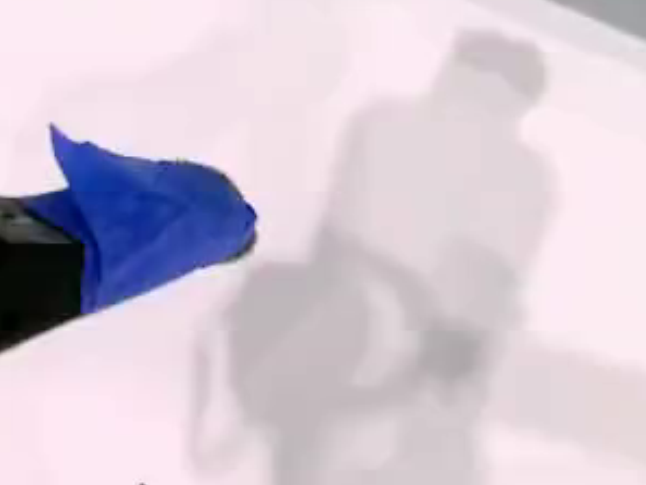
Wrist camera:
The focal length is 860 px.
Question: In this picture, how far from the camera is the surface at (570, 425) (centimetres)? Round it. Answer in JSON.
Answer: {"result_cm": 14}

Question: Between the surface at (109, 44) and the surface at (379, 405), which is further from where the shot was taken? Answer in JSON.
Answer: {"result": "surface at (109, 44)"}

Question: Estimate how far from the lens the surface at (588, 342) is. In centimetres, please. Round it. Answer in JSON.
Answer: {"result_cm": 14}

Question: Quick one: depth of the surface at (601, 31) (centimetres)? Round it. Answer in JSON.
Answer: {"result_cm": 13}

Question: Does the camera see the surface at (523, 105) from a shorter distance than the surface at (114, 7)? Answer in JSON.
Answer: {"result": true}

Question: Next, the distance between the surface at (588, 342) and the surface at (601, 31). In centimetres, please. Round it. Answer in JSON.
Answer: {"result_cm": 5}

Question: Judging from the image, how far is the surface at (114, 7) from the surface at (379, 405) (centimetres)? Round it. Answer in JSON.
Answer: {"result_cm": 10}

